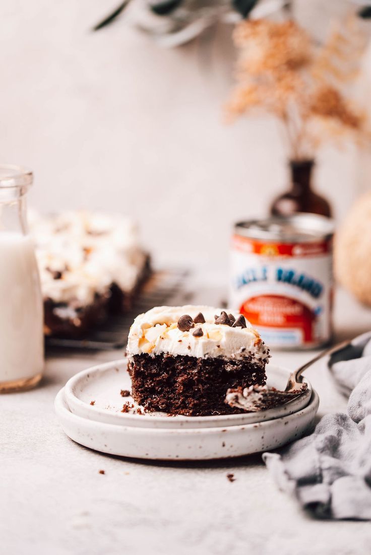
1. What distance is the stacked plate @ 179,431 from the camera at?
Approximately 59.5 cm.
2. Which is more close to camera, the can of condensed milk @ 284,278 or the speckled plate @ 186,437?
I'd say the speckled plate.
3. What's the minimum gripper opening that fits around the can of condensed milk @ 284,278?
Approximately 7.9 cm.
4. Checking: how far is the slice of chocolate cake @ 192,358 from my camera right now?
The depth is 63.8 cm.
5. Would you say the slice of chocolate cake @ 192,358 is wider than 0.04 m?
yep
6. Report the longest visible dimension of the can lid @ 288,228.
8.1 cm.
